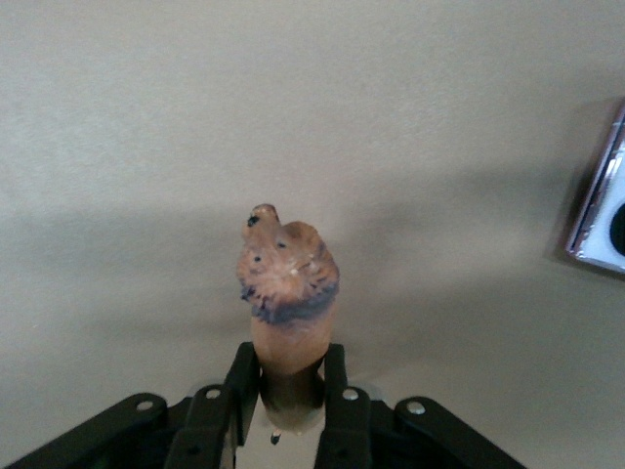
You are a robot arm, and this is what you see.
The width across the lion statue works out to 2.7 cm.
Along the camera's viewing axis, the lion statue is 10.9 cm out.
